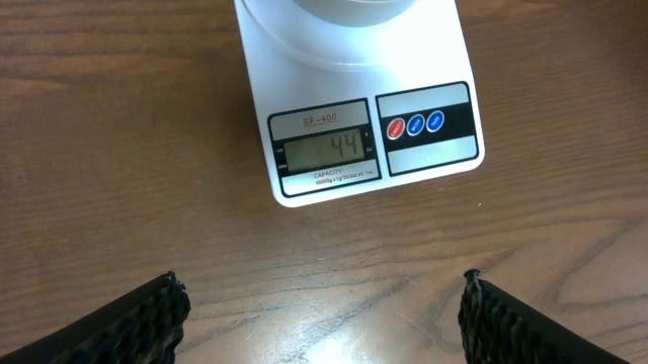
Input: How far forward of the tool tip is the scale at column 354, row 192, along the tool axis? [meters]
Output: In the gripper's forward direction, the gap from the tips to the scale at column 354, row 192 measures 0.124 m.
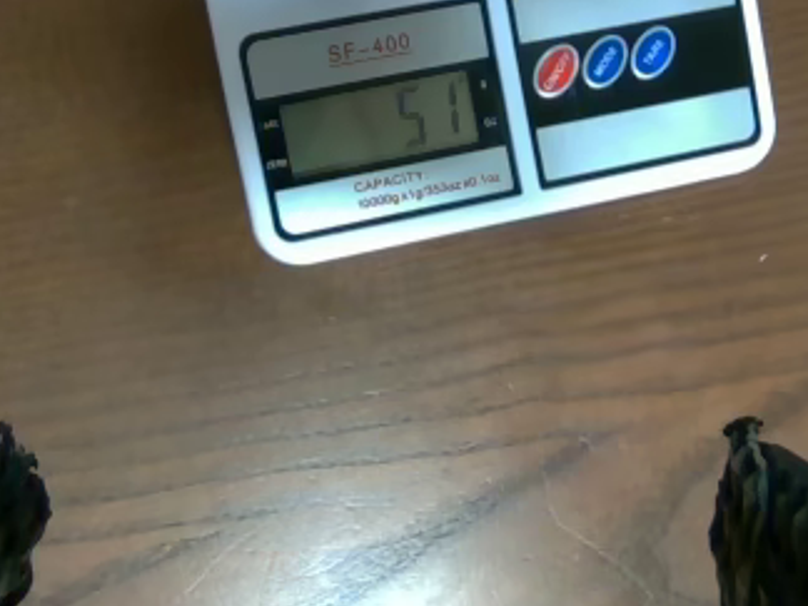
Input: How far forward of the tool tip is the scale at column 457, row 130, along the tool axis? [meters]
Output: In the gripper's forward direction, the gap from the tips to the scale at column 457, row 130 measures 0.135 m.
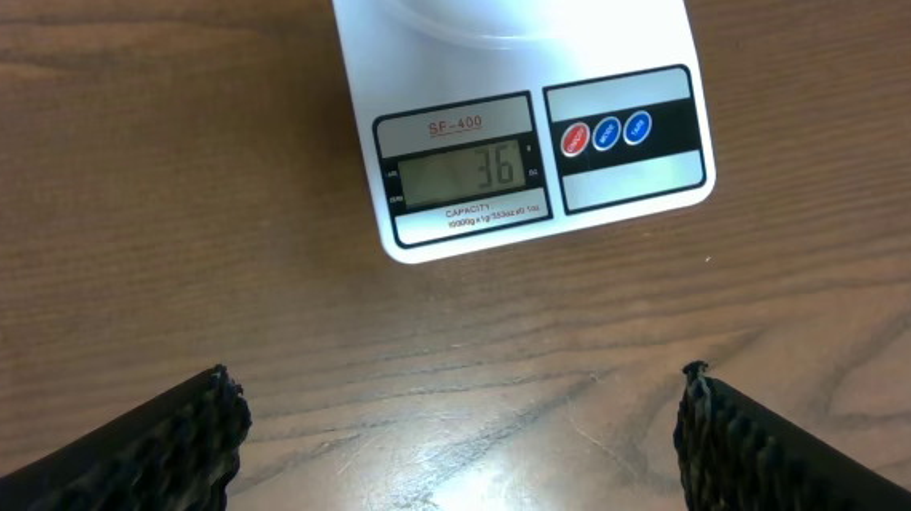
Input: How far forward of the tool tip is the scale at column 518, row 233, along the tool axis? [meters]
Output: In the gripper's forward direction, the gap from the tips to the scale at column 518, row 233 measures 0.126 m.
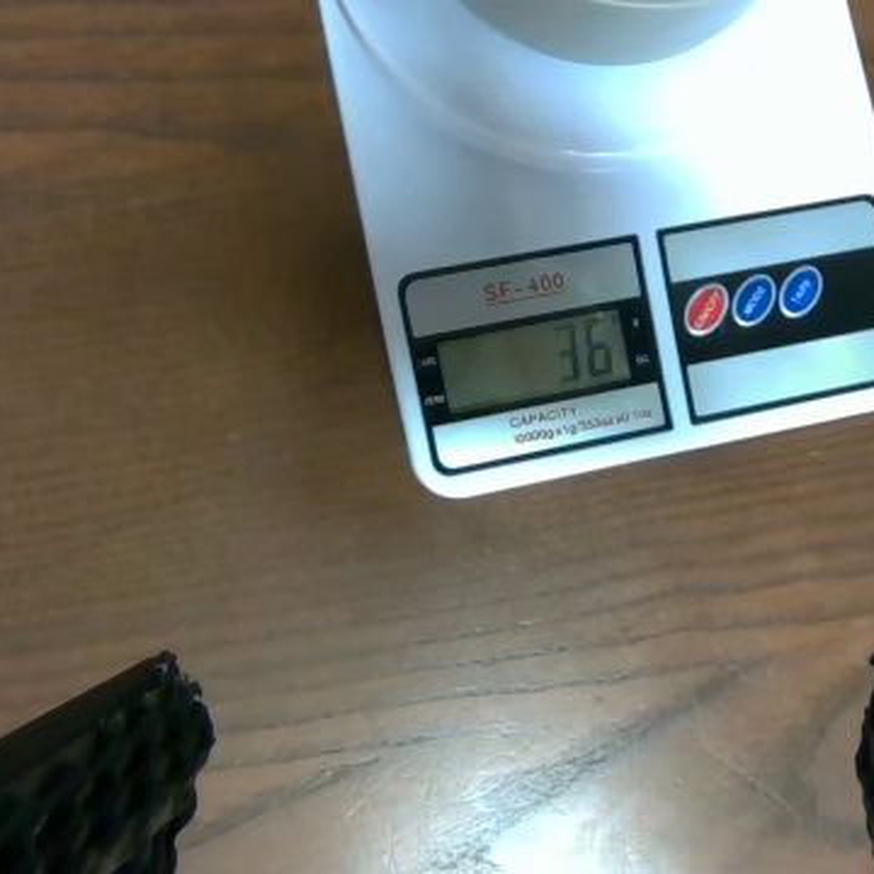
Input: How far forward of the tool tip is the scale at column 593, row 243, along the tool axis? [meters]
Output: In the gripper's forward direction, the gap from the tips to the scale at column 593, row 243 measures 0.149 m.
